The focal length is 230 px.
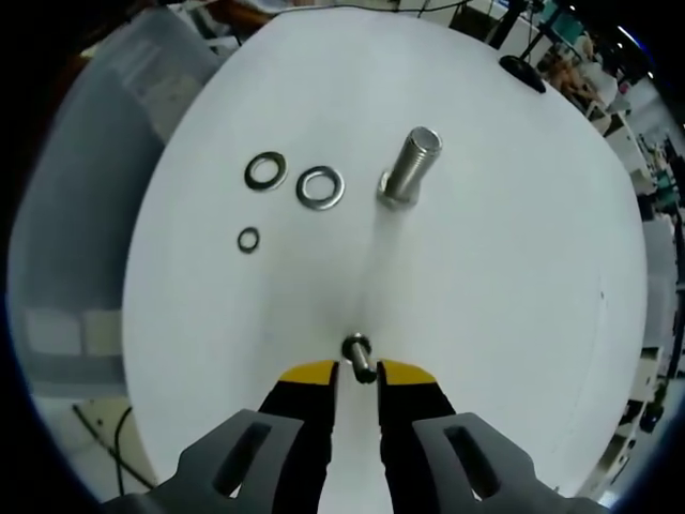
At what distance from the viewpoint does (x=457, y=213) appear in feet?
0.535

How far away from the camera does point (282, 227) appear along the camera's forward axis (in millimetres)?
154

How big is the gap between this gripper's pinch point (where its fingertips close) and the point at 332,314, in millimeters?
39

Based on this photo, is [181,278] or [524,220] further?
[524,220]

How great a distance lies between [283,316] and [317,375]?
0.070 m

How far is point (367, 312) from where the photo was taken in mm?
150

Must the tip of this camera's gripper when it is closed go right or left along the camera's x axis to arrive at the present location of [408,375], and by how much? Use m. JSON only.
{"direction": "right", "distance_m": 0.020}

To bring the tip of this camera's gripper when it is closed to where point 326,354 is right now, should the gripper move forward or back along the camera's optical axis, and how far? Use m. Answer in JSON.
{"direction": "forward", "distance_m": 0.019}

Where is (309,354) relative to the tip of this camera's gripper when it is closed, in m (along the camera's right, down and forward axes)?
(-0.032, 0.002, 0.018)

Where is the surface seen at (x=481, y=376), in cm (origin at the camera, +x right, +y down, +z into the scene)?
(10.8, 9.5, 14.7)

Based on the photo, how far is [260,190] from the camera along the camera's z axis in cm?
15.5

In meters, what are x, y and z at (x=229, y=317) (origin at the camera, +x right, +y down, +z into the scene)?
(-0.087, 0.040, 0.143)

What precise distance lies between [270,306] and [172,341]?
0.100 metres

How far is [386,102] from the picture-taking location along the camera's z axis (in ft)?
0.574

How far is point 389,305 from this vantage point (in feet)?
0.495

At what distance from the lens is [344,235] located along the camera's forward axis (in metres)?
0.155

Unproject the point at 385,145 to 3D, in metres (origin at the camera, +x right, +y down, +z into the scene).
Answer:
(0.029, -0.096, 0.167)

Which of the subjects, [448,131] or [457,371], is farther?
[448,131]

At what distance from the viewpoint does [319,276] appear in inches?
5.94

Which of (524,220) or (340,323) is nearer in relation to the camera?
(340,323)

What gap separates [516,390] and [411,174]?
215 mm

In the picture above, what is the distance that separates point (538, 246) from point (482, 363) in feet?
0.414

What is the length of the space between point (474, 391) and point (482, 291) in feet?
0.279

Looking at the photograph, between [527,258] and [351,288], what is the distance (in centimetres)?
16.4

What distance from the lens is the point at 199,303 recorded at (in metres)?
0.143
